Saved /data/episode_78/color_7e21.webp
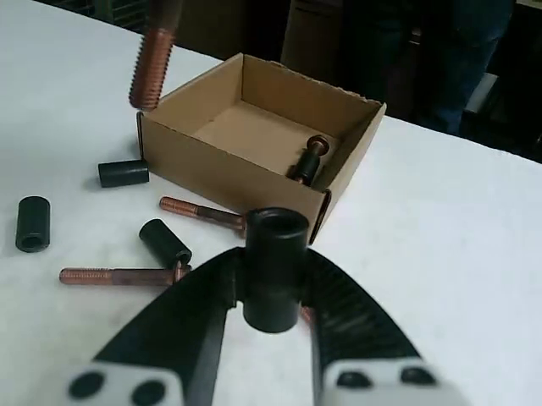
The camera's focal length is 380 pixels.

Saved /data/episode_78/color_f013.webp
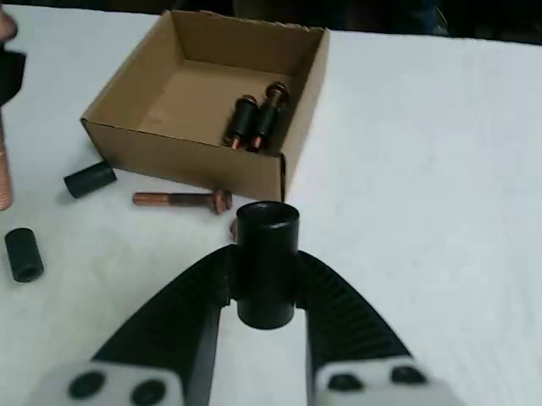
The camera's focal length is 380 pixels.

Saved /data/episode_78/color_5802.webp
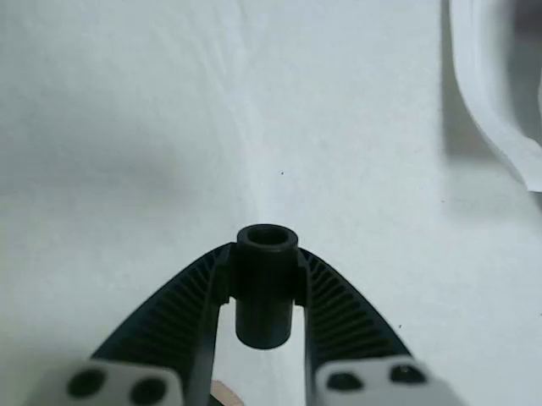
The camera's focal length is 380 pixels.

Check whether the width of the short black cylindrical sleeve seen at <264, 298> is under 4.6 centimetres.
Yes.
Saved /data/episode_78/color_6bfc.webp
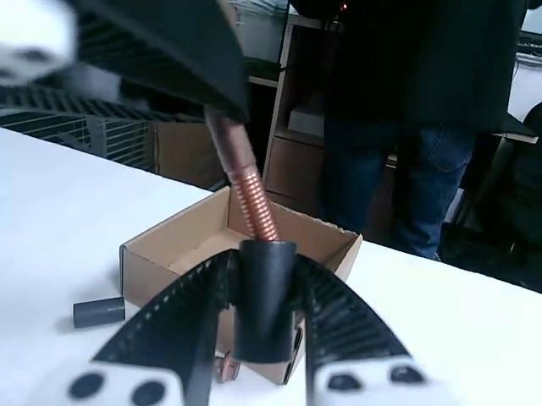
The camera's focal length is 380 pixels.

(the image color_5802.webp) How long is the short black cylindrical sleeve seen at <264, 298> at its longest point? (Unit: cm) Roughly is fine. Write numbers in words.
Four centimetres.
